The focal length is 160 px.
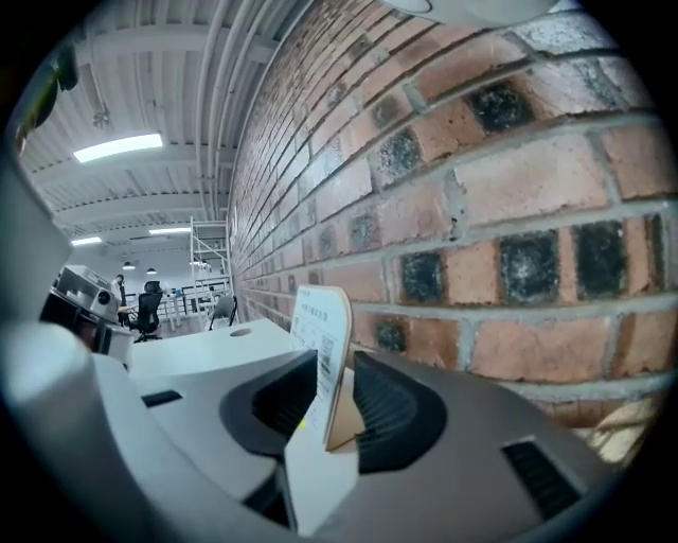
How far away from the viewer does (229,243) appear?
91.50 inches

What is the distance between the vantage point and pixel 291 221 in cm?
33.2

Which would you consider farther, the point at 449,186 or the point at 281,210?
the point at 281,210

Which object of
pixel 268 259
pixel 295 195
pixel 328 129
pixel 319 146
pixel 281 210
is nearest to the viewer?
pixel 328 129

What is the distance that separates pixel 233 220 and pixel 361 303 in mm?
1981

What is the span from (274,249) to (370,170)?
36.4 centimetres

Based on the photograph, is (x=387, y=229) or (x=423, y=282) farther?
(x=387, y=229)

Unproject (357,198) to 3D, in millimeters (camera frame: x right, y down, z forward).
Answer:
(23, -84, 181)

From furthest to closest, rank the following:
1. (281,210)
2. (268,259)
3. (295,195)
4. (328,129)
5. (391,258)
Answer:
1. (268,259)
2. (281,210)
3. (295,195)
4. (328,129)
5. (391,258)

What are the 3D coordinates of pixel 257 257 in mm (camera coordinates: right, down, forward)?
(-343, -51, 642)

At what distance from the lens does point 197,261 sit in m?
2.13

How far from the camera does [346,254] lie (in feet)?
0.68

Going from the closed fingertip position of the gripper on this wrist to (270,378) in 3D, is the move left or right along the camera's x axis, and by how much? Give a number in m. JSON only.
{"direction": "left", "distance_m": 0.025}

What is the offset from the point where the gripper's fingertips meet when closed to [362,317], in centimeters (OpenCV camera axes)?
(3.8, 0.8, 8.9)

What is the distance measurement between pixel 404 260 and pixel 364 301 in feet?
0.24

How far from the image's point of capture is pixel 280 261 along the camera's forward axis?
1.367ft

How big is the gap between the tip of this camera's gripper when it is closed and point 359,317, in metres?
0.10

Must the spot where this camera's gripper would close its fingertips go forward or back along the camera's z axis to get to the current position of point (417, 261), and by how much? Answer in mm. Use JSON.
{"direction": "forward", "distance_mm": 28}

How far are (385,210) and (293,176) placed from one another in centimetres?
25.3

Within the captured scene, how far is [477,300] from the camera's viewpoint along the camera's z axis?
0.10 meters

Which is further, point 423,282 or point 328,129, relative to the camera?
point 328,129

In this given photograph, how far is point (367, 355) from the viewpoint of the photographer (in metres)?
0.10

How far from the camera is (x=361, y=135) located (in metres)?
0.16

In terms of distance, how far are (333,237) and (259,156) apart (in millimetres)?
670

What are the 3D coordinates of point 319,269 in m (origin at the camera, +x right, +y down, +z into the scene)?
(-0.031, 0.001, 0.263)

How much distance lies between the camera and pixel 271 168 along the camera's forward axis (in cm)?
43.4

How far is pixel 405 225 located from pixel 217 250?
9.820 ft
